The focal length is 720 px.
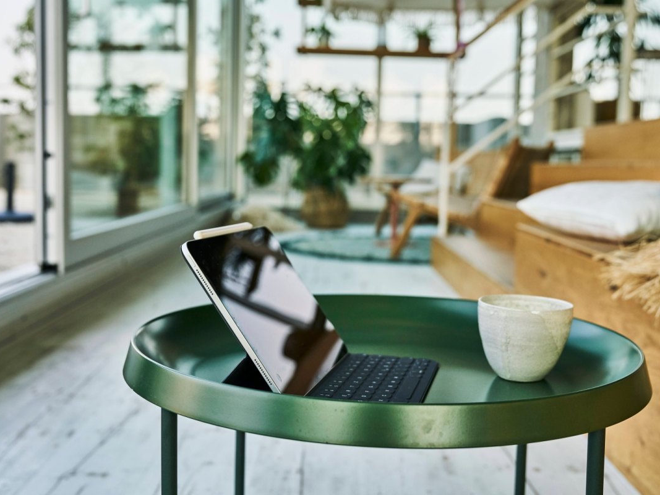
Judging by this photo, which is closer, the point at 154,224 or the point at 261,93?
the point at 154,224

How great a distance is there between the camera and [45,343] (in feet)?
7.32

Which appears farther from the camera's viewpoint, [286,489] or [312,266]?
[312,266]

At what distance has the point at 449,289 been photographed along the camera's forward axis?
3429mm

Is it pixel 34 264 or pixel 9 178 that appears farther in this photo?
pixel 9 178

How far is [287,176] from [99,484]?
612 cm

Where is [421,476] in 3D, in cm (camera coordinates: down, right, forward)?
(43, 17, 136)

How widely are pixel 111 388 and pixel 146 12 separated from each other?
257 cm

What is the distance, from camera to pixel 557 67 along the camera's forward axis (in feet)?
24.4

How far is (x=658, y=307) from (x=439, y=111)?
259 inches

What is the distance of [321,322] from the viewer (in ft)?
2.87

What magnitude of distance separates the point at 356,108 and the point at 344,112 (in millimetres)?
120

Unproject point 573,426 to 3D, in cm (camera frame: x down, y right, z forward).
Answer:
(15, 20, 60)

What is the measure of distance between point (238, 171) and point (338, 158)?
3.78 feet

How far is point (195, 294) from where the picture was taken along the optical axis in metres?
3.17

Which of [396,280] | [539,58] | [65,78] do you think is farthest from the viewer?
[539,58]

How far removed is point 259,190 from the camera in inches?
296

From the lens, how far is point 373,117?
7.54 m

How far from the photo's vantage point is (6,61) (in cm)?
324

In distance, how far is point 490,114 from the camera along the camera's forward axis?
24.8 ft

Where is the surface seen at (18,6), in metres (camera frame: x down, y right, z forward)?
(-1.04, -1.34, 3.12)

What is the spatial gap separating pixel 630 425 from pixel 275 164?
17.2 feet

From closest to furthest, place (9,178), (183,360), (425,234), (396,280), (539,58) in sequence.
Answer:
(183,360), (396,280), (9,178), (425,234), (539,58)
